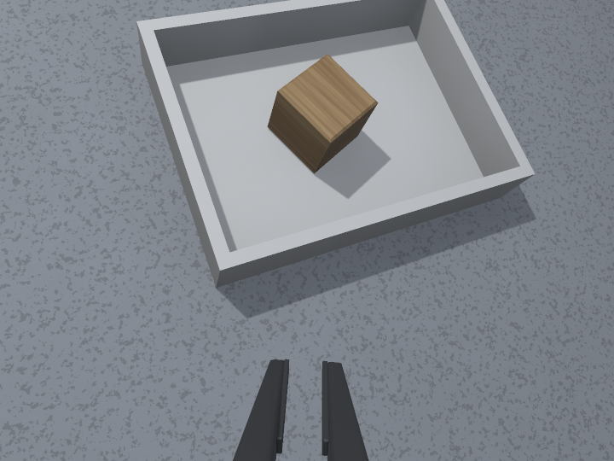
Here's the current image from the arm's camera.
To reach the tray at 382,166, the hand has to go right.
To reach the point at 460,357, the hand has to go right.
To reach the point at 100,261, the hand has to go left.
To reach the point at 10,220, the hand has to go left.
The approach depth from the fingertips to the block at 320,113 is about 13.2 centimeters.
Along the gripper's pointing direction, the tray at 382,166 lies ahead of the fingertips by 16.0 centimeters.
